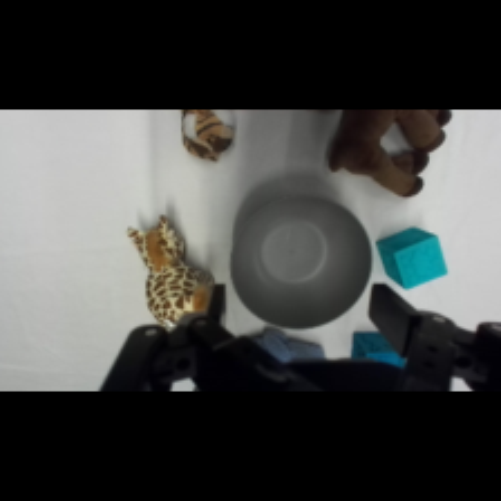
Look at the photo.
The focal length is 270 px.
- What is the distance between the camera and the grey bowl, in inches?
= 15.7
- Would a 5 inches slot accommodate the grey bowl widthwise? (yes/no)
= no
